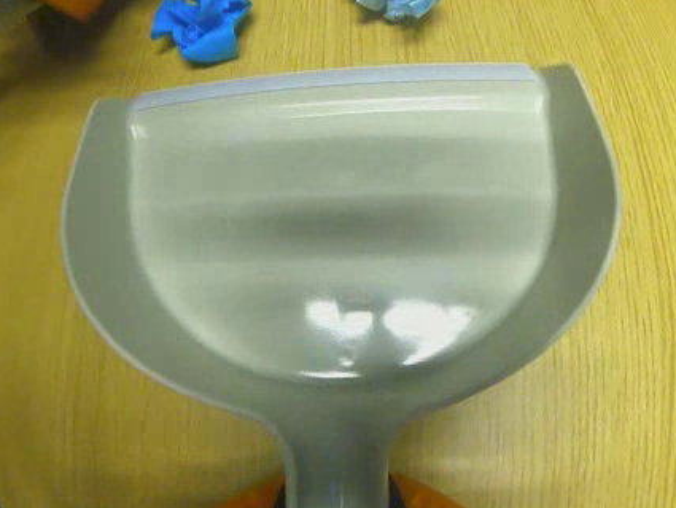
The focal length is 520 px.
pixel (194, 371) ↔ the dark blue paper wad near (202, 19) distance ... 172 mm
the dustpan near (338, 223) observed depth ... 180 mm
far object the dark blue paper wad near (202, 19) vs pixel (194, 371) ... the dark blue paper wad near (202, 19)
est. distance pixel (105, 131) to the dustpan near (338, 223) ... 99 mm
distance from camera to pixel (303, 11) ... 226 mm
